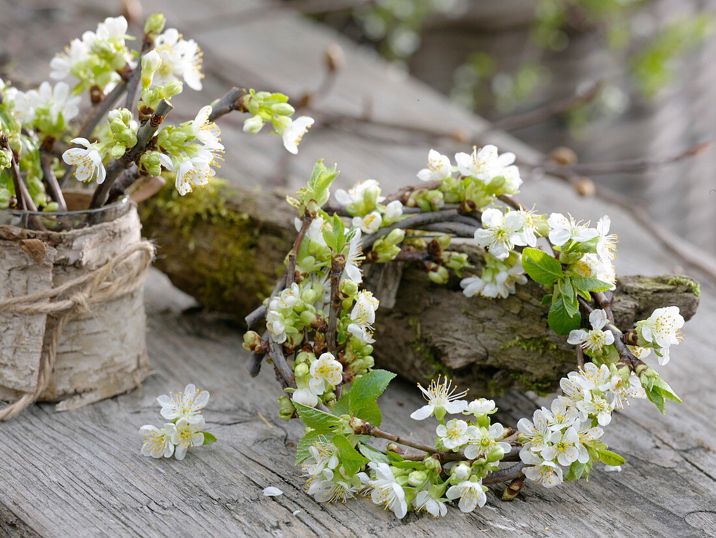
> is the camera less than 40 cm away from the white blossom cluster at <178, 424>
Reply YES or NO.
NO.
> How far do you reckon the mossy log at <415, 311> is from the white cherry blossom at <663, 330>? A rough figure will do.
About 17 cm.
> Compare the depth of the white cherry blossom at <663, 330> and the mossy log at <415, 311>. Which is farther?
The mossy log.
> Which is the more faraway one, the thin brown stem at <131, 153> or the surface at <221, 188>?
The surface at <221, 188>.
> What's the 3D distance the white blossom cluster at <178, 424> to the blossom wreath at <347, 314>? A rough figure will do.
About 11 cm.
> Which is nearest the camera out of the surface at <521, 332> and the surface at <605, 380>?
The surface at <605, 380>.
